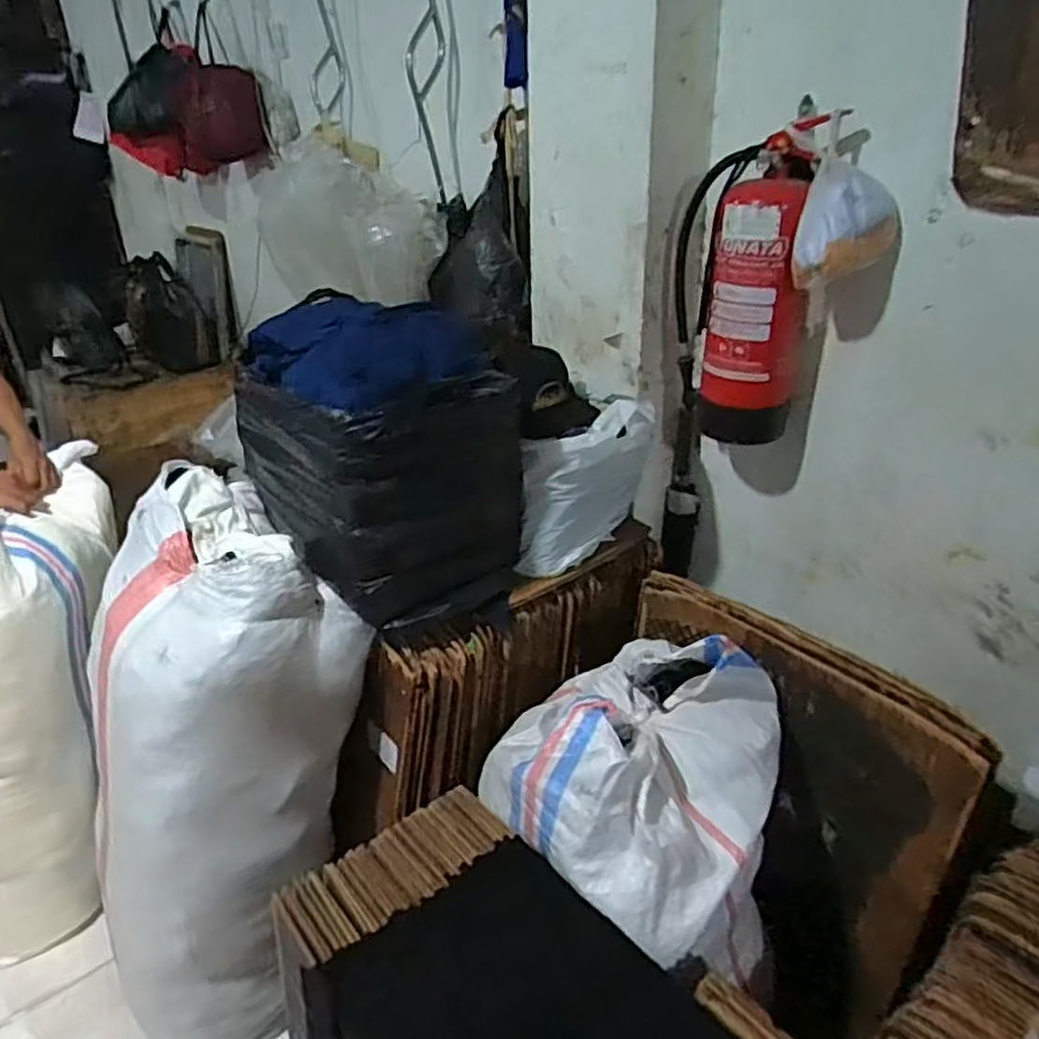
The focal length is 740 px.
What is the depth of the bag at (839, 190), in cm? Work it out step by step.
Endpoints: (843, 113), (794, 283)
Actual size ≈ 27.5 cm
Apparent size = √((843 - 794)² + (283 - 113)²) = 177 px
Distance from the camera = focal length · actual size / apparent size = 740 · 27.5 / 177 = 115.0 cm
